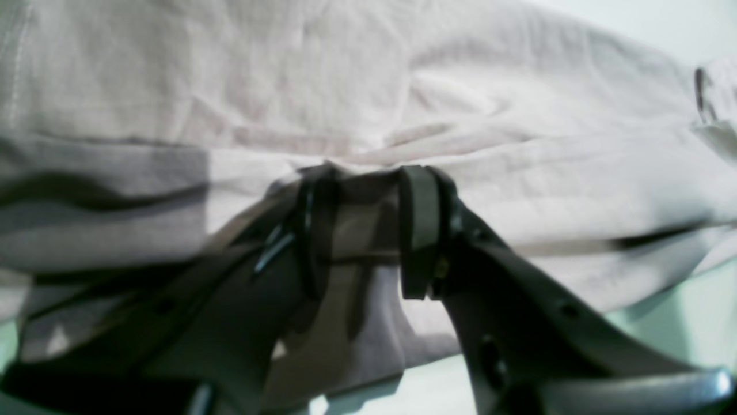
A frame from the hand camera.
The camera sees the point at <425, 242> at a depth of 3.3 in.
